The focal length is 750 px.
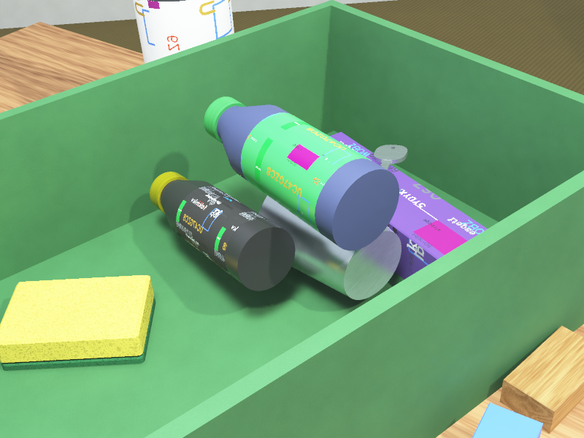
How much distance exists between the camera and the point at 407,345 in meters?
0.344

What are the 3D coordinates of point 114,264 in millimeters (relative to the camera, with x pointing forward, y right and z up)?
(541, -128, -33)

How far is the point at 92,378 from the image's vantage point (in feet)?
1.488

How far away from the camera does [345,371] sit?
1.052 feet

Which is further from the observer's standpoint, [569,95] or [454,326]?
[569,95]

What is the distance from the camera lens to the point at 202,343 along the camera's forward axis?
47.2 centimetres

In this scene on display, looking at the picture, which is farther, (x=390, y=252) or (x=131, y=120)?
(x=131, y=120)

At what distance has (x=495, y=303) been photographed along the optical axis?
381 mm

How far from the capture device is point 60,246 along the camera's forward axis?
552mm

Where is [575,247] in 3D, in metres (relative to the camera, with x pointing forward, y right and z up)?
(0.412, 0.156, -0.016)

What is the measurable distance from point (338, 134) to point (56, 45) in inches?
17.71

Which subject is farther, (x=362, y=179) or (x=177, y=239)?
(x=177, y=239)

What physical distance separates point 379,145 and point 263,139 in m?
0.208

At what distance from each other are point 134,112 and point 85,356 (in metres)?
0.183

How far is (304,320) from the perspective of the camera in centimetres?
48.4

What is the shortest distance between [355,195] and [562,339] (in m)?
0.151

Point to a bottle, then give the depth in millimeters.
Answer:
(225, 231), 459 millimeters

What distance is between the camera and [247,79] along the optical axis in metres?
0.592

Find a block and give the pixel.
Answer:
(548, 380)

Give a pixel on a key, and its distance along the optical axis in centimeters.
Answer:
(390, 155), 55.9 centimeters
